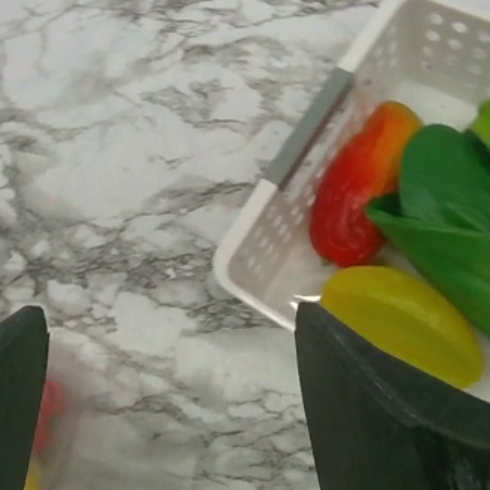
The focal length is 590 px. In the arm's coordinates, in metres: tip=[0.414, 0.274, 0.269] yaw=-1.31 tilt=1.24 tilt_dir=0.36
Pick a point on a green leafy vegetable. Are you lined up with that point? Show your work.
Green leafy vegetable: pixel (475, 224)
Where the gripper would land if it went straight down: (296, 402)
Gap right in the picture ≈ 0.107 m
Gap up in the picture ≈ 0.077 m
Picture right, in the arm's axes = (cos(yaw), sin(yaw)) = (cos(-1.31), sin(-1.31)) = (0.258, -0.966)
Picture up, in the arm's axes = (-sin(yaw), cos(yaw)) = (0.966, 0.258)
Move = gap right × picture right + gap up × picture up = 0.107 × (0.258, -0.966) + 0.077 × (0.966, 0.258) = (0.102, -0.083) m
New position = tip + move = (0.414, 0.274) + (0.102, -0.083) = (0.516, 0.191) m
Distance to move = √(0.102² + (-0.083)²) = 0.132 m
Lined up (within 0.02 m)? 0.132 ≥ 0.02, so no
